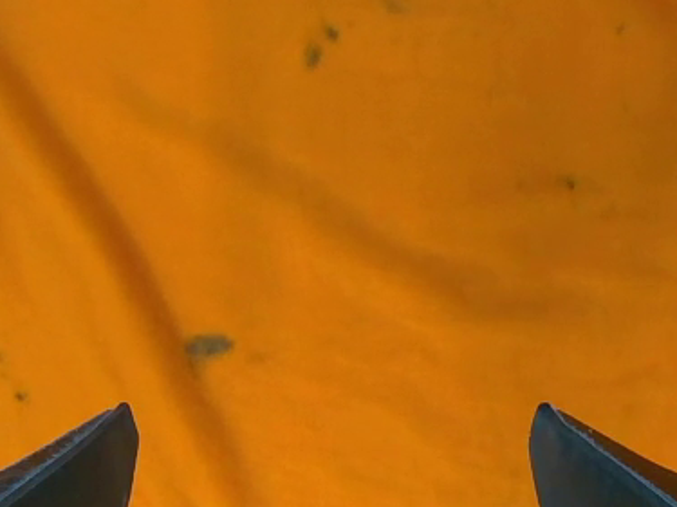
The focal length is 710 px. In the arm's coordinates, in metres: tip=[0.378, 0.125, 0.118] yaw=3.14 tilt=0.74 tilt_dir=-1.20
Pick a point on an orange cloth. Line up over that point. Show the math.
Orange cloth: pixel (333, 183)
Going straight down, the gripper lands at: (423, 339)
Error right in the image ~ -0.031 m
Error up in the image ~ 0.053 m
Image right, in the arm's axes = (cos(yaw), sin(yaw)) = (cos(3.14), sin(3.14)) = (-1.000, 0.002)
Image up, in the arm's axes = (-sin(yaw), cos(yaw)) = (-0.002, -1.000)
Move = error right * image right + error up * image up = -0.031 * (-1.000, 0.002) + 0.053 * (-0.002, -1.000) = (0.031, -0.053) m
Goal = tip + move = (0.378, 0.125) + (0.031, -0.053) = (0.409, 0.072) m
Distance to move = sqrt(0.031**2 + (-0.053)**2) = 0.061 m
Lined up before moving (within 0.02 m)? 0.061 >= 0.02, so no
